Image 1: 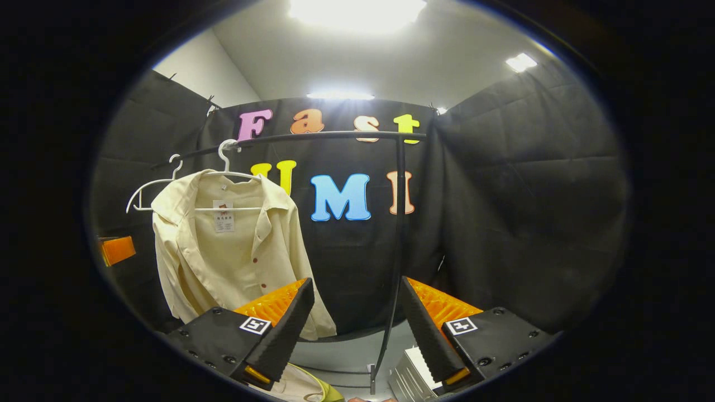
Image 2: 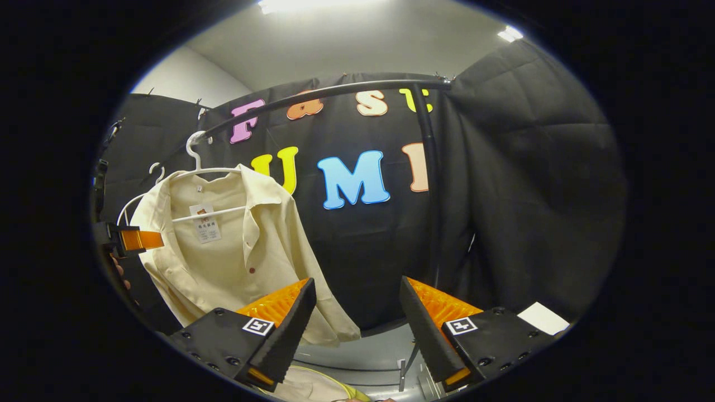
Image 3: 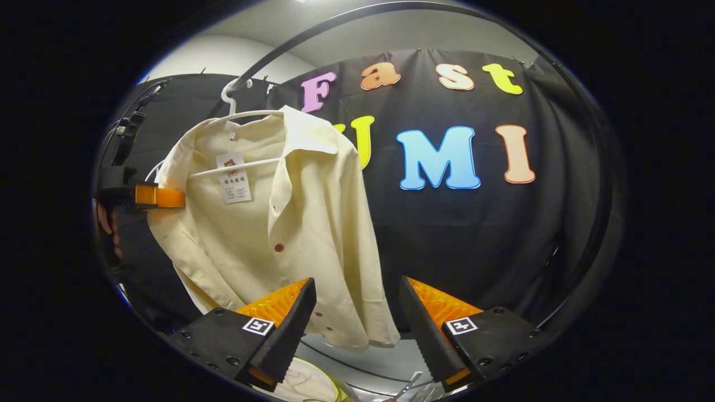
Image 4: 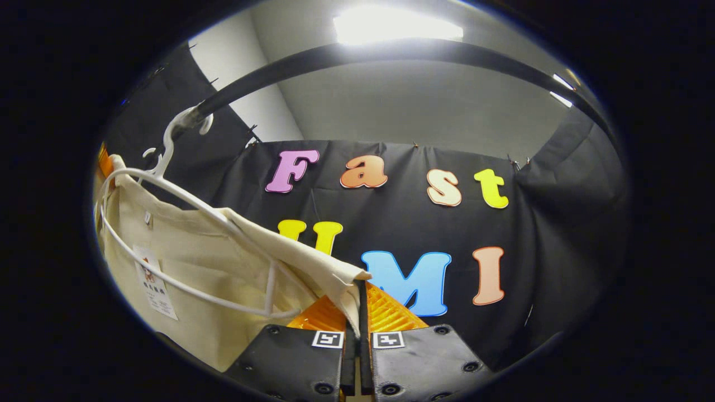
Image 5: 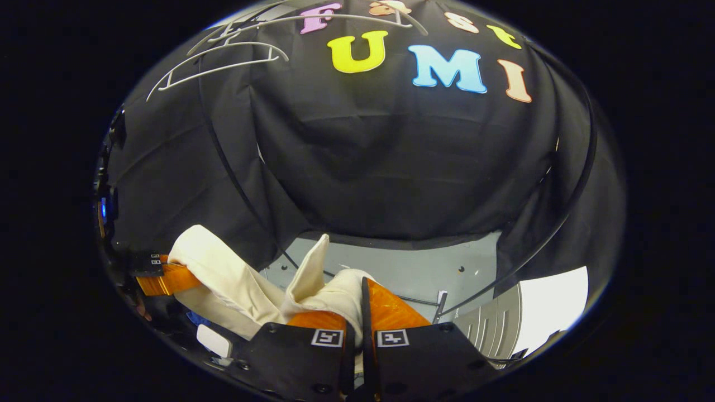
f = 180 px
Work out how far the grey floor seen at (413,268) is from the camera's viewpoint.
roughly 38.4 inches

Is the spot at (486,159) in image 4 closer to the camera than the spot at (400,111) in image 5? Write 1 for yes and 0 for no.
0

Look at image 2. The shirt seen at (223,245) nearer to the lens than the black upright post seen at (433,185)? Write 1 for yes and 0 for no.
0

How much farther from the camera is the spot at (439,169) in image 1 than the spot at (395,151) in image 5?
10.6 inches

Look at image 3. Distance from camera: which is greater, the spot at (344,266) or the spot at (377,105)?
the spot at (377,105)

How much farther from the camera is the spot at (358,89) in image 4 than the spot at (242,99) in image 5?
43.0 inches

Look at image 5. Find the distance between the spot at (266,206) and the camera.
roughly 39.9 inches

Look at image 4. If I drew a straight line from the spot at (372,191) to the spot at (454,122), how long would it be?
roughly 76.2 inches

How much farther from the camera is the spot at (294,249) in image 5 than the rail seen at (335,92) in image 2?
37.3 inches

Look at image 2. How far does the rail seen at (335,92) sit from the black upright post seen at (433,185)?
roughly 8.2 inches

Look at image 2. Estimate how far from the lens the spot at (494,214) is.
roughly 26.6 inches

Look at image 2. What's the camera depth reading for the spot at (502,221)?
roughly 24.7 inches

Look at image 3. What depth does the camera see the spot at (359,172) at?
roughly 9.9 inches

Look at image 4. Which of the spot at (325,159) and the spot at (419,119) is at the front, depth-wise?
the spot at (325,159)

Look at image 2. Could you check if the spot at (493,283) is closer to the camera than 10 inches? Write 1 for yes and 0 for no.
0

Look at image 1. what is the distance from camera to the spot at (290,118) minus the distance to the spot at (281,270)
roughly 23.8 inches

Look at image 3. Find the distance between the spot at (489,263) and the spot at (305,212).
roughly 32.2 inches

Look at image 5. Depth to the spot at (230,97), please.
roughly 22.1 inches

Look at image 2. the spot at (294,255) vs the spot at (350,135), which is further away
the spot at (350,135)

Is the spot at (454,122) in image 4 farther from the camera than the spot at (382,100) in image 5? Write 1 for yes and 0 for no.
1

